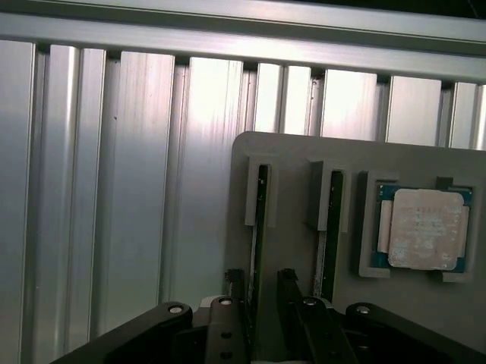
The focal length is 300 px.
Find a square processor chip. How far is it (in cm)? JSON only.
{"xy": [420, 228], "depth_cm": 15.9}
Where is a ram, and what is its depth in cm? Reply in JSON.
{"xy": [261, 220], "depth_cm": 14.9}
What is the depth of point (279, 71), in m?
0.18
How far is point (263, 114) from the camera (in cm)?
17.6
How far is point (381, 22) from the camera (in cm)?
17.4
